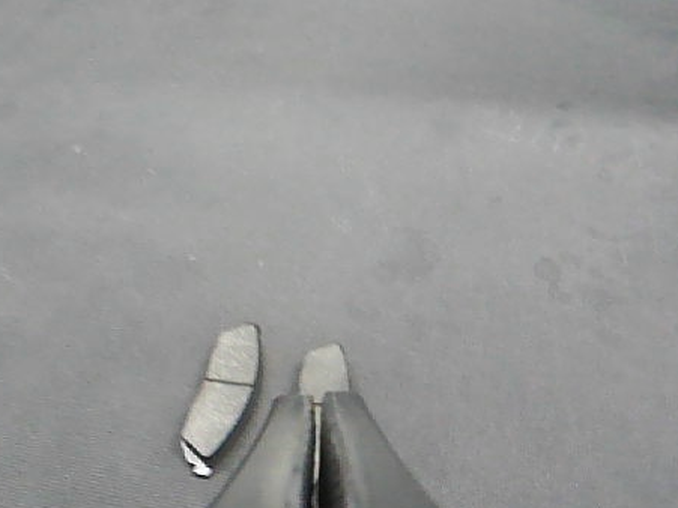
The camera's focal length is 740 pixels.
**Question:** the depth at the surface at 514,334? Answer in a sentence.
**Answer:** The scene depth at the surface at 514,334 is 53.4 cm.

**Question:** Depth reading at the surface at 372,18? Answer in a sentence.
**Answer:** Seen from the camera, the surface at 372,18 lies at a depth of 82.9 cm.

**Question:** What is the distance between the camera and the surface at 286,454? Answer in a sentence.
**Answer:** The surface at 286,454 has a depth from the camera of 10.2 cm.

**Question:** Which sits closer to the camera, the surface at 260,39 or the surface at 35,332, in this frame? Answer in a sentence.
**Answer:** Of the surface at 260,39 and the surface at 35,332, the camera is closer to the surface at 35,332.

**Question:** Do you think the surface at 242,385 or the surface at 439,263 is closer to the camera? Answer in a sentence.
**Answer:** Of the surface at 242,385 and the surface at 439,263, the camera is closer to the surface at 242,385.

